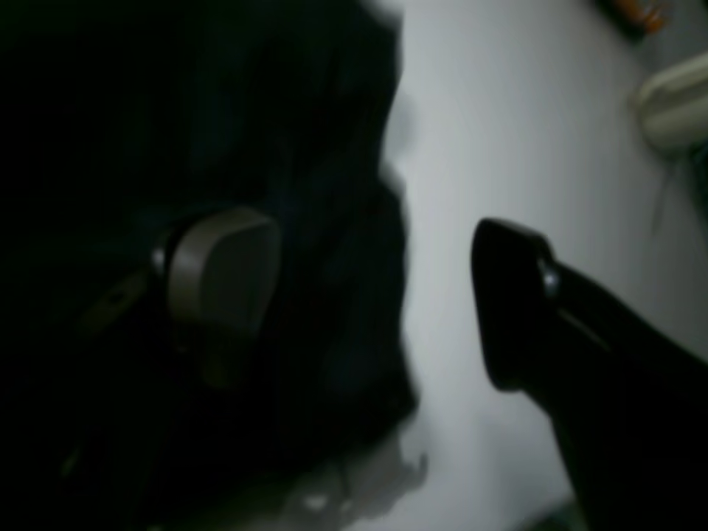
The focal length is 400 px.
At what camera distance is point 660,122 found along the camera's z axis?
0.409m

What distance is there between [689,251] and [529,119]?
33.7 cm

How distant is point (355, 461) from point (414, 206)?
0.144 m

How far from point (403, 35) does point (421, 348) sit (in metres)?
0.192

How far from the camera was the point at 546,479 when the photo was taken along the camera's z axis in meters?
0.289

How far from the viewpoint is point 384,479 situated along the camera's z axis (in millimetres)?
212

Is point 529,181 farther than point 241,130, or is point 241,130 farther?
point 529,181

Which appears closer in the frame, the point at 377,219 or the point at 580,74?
the point at 377,219

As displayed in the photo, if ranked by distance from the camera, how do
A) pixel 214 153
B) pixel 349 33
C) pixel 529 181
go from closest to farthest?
pixel 214 153 < pixel 349 33 < pixel 529 181

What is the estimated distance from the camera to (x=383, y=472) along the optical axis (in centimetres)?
21.2

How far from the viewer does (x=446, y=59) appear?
0.887 ft

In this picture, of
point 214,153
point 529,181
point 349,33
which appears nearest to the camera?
point 214,153

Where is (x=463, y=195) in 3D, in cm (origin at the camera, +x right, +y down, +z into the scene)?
(7.3, -4.6, 26.9)

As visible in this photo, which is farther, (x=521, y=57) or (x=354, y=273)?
(x=521, y=57)

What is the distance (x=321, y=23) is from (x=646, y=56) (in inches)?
17.74

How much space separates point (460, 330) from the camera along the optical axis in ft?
0.838

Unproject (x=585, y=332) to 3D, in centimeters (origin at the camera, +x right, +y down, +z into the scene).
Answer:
(3.9, 1.1, 6.7)

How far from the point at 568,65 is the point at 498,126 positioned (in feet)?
0.435

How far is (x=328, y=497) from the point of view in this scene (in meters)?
0.192

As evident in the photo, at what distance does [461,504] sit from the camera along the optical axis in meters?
0.240

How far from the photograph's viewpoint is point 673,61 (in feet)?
1.660

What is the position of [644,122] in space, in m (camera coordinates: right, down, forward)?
(0.309, -0.152, 0.424)

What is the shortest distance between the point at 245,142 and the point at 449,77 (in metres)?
0.169
